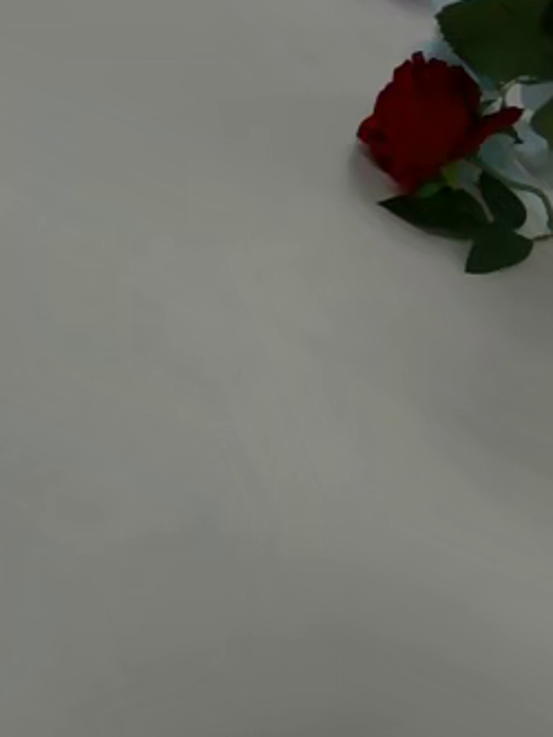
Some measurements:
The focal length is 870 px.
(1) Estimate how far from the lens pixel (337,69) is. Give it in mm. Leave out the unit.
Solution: 623
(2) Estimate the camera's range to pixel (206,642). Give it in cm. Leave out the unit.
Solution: 37
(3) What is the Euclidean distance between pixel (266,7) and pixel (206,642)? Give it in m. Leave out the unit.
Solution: 0.46
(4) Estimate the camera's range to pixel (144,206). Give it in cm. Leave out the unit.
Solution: 50
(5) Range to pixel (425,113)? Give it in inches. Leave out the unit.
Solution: 21
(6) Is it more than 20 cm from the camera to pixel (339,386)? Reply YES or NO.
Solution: YES.
